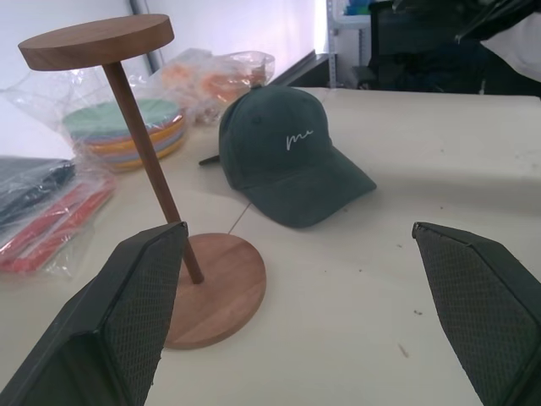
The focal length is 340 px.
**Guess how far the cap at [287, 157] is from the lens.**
about 445 millimeters

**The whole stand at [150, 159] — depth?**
about 252 millimeters

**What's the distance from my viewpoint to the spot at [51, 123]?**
about 568 millimeters

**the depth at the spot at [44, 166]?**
about 451 millimeters

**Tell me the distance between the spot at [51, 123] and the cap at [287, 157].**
about 426 millimeters

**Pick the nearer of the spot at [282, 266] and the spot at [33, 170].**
the spot at [282, 266]

